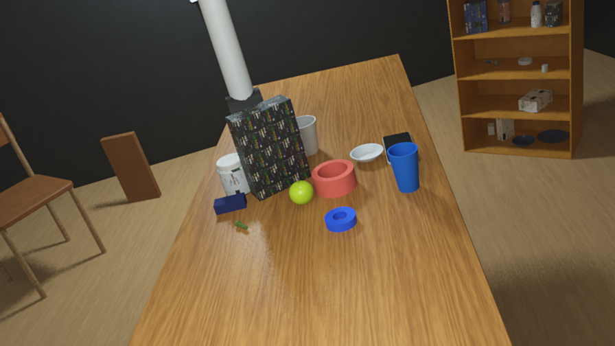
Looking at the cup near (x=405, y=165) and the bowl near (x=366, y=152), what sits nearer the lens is the cup.
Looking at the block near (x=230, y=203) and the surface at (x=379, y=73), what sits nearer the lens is the block near (x=230, y=203).
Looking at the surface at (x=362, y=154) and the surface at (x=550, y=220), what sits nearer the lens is the surface at (x=362, y=154).
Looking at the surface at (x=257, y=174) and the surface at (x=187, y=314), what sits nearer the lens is the surface at (x=187, y=314).
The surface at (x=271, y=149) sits 1.29m from the camera.
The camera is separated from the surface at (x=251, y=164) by 1.27m.
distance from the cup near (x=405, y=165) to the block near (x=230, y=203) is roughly 0.45m
